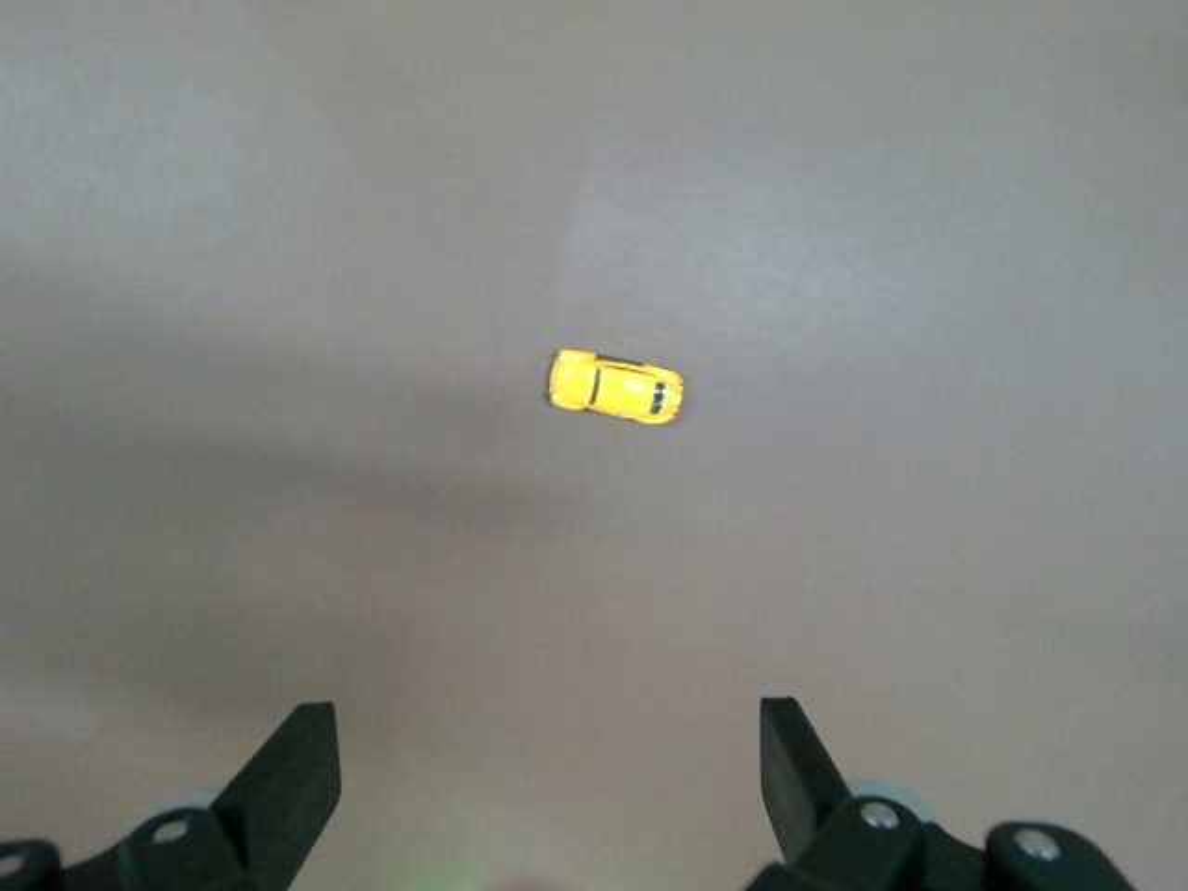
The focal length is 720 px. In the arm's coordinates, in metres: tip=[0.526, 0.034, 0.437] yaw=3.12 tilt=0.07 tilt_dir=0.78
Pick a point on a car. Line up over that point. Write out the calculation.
Car: pixel (615, 387)
Where the gripper would land: (606, 432)
Error right in the image ≈ 0.009 m
Error up in the image ≈ 0.041 m
Image right, in the arm's axes = (cos(yaw), sin(yaw)) = (cos(3.12), sin(3.12)) = (-1.000, 0.022)
Image up, in the arm's axes = (-sin(yaw), cos(yaw)) = (-0.022, -1.000)
Move = error right × image right + error up × image up = 0.009 × (-1.000, 0.022) + 0.041 × (-0.022, -1.000) = (-0.010, -0.041) m
New position = tip + move = (0.526, 0.034) + (-0.010, -0.041) = (0.516, -0.007) m
Distance to move = √((-0.010)² + (-0.041)²) = 0.042 m
Already lined up (within 0.02 m)? 0.042 ≥ 0.02, so no
